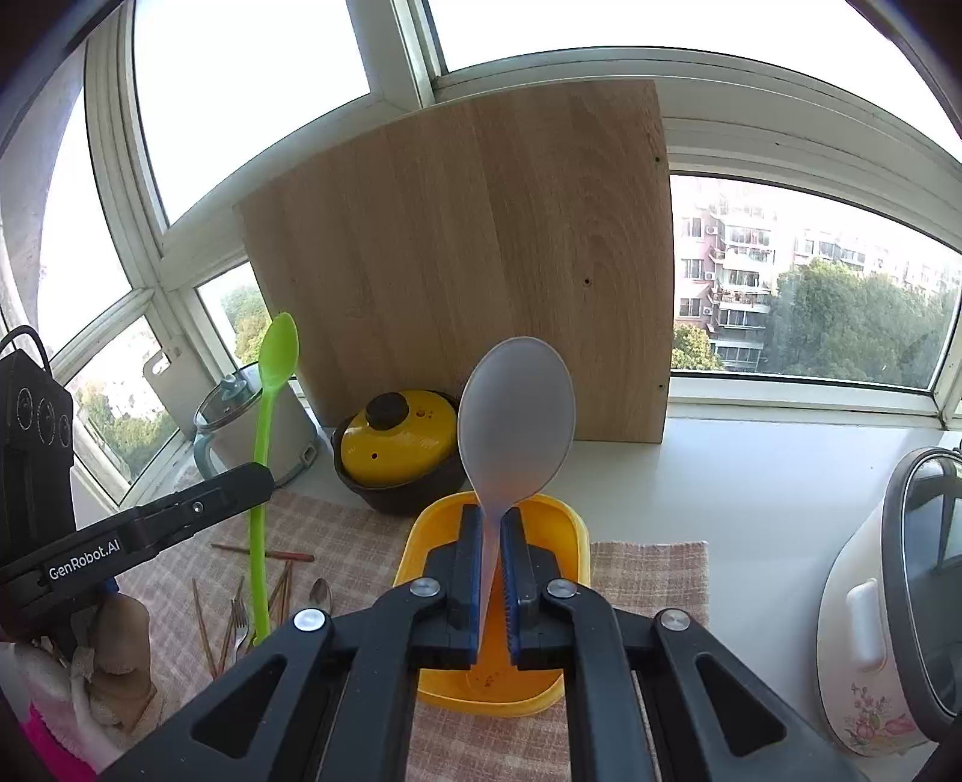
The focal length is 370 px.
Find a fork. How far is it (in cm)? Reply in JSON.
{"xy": [238, 612], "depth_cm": 34.6}
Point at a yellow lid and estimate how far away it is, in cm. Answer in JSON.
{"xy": [406, 432], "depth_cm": 39.0}
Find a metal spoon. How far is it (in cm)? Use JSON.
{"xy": [318, 598], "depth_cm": 35.3}
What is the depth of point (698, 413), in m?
0.447
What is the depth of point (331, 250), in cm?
39.5
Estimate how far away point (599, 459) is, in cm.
43.6
